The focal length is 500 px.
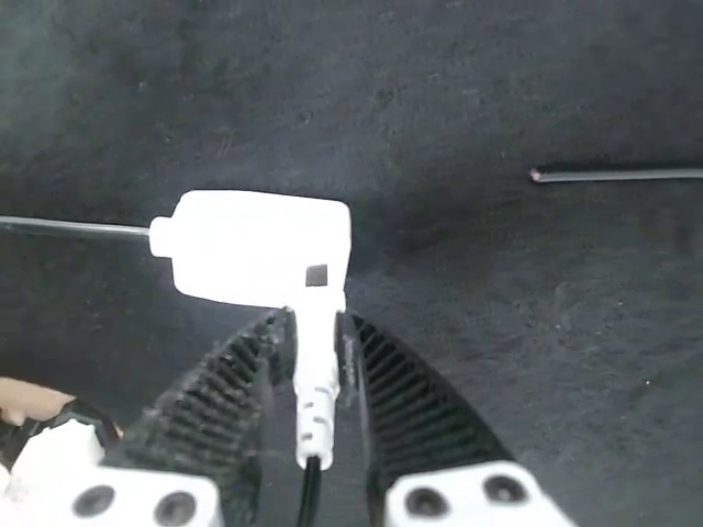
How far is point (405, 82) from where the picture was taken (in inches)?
5.02

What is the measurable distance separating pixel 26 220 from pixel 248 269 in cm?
7.5

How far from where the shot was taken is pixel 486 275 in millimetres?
163

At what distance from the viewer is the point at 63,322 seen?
17.9 cm

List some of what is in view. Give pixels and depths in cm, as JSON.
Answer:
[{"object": "slim white two-prong plug", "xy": [313, 384], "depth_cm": 11.7}, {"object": "white outlet socket block", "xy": [258, 247], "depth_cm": 13.6}]

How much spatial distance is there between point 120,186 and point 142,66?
3.7 cm

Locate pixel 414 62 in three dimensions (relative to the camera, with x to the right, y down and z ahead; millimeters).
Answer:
(17, -49, 125)

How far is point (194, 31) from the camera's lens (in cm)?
12.2

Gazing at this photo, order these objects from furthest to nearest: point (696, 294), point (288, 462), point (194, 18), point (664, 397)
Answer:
point (288, 462) → point (664, 397) → point (696, 294) → point (194, 18)

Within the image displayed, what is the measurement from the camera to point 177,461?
81 millimetres

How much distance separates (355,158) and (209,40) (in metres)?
0.05

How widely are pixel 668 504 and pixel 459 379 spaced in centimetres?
14.5

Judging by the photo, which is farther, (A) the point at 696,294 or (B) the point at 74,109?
(A) the point at 696,294

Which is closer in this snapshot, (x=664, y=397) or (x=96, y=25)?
(x=96, y=25)

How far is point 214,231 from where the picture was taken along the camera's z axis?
137 millimetres

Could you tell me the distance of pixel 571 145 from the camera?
136mm

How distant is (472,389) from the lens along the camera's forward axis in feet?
0.64

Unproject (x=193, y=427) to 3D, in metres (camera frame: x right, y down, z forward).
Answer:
(-0.027, 0.030, 0.088)
